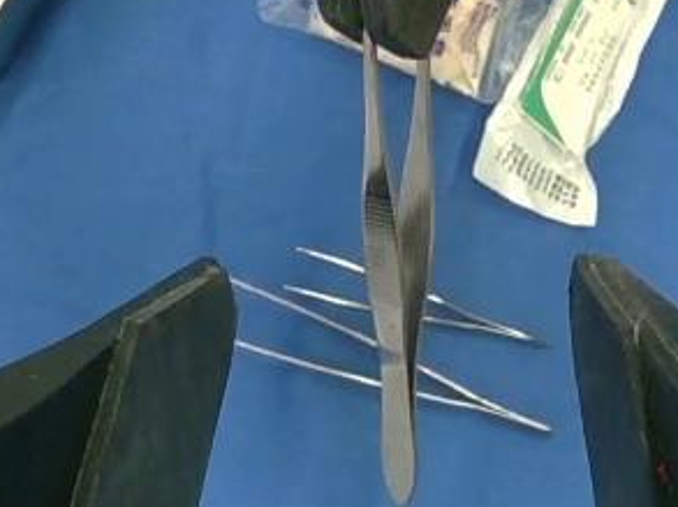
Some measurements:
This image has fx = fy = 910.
The camera sees the spot at (542, 126) at a depth of 13.4in.
The depth of the spot at (313, 346) is 13.1in.
Measured in 3D, the distance from the spot at (5, 290) to the spot at (371, 424) is 5.4in.
Seen from the camera, the spot at (144, 151) lies at a depth of 13.6in.
